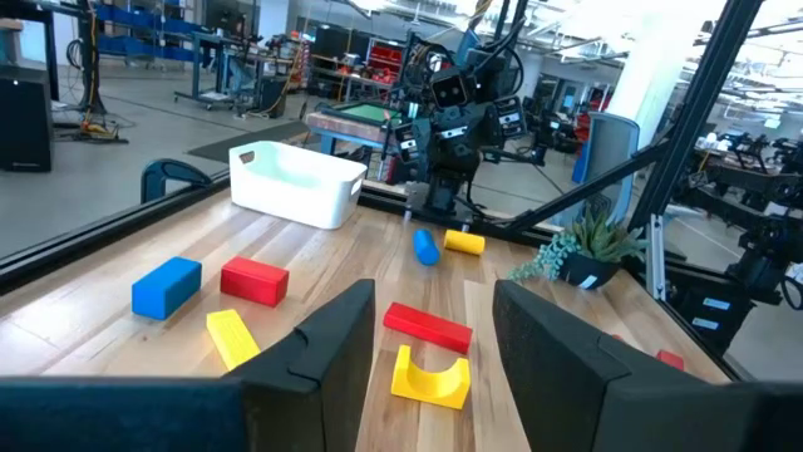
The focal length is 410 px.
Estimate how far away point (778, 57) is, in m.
3.439
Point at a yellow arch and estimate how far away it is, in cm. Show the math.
Location: (439, 388)
Opposite edges: (394, 368), (470, 386)
Size in the image = √((470 − 394)² + (386 − 368)²) = 78 px
Real size ≈ 6.4 cm
Depth = focal length × real size / size in the image = 410 × 6.4 / 78 = 33.6 cm
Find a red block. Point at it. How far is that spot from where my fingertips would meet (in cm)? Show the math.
Where the fingertips would meet: pixel (441, 301), depth ≈ 11.0 cm
Red block: pixel (408, 320), depth ≈ 41.9 cm
Ahead = object depth − fingertip depth = 41.9 − 11.0 = 30.9 cm
Right of the fingertips ≈ -0.6 cm
Down from the fingertips ≈ 7.4 cm
Total distance = √(ahead² + right² + down²) = √(30.9² + (-0.6)² + 7.4²) = 31.8 cm
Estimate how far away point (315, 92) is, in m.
4.415
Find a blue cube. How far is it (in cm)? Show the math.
Location: (168, 284)
Opposite edges: (152, 271), (181, 304)
Size in the image = √((181 − 152)² + (304 − 271)²) = 44 px
Real size ≈ 3.9 cm
Depth = focal length × real size / size in the image = 410 × 3.9 / 44 = 36.3 cm
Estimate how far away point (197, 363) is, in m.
0.321
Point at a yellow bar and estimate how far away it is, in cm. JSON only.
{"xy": [235, 344], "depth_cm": 33.2}
